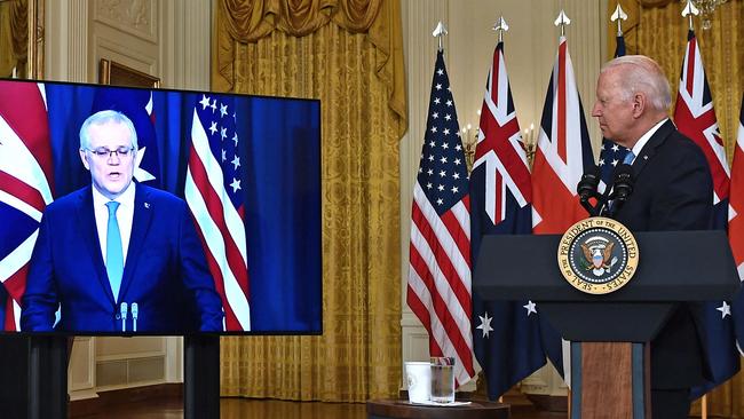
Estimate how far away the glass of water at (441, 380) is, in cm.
350.6
